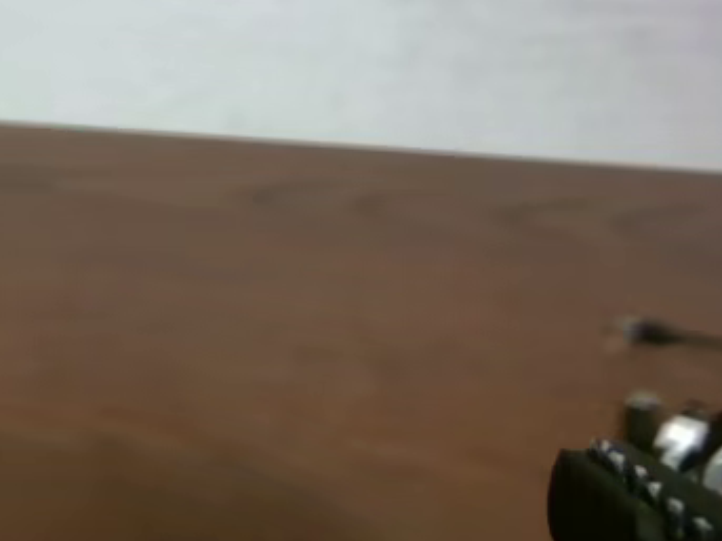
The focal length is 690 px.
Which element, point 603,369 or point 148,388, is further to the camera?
point 603,369

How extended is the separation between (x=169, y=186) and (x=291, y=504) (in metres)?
0.301

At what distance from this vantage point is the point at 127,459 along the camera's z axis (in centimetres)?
32.9

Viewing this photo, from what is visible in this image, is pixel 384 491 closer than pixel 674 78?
Yes

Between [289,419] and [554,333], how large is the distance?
0.608 ft

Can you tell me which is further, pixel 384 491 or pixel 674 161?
pixel 674 161

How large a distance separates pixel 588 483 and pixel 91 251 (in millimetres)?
420

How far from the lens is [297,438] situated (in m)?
0.357

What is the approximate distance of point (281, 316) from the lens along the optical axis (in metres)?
0.430

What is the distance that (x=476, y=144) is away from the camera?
636 mm

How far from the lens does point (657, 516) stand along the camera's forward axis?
3.30 inches

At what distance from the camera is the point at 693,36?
0.593 m

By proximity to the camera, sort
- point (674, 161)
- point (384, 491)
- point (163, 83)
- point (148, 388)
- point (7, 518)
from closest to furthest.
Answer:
point (7, 518) < point (384, 491) < point (148, 388) < point (163, 83) < point (674, 161)

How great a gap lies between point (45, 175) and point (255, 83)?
0.197 metres

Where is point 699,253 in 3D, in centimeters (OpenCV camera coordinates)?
(24.8, -1.3, 54.9)

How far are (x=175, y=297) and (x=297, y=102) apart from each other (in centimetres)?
24.7

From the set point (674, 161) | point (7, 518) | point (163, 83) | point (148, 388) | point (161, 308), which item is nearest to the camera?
point (7, 518)

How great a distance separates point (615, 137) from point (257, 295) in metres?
0.377

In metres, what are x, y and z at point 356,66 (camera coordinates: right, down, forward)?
(-0.005, -0.175, 0.585)

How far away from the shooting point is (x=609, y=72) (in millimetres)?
605

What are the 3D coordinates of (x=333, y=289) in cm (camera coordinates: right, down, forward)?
(-2.0, 1.2, 45.9)

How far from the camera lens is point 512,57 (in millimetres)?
591

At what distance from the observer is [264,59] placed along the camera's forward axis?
57.6 cm
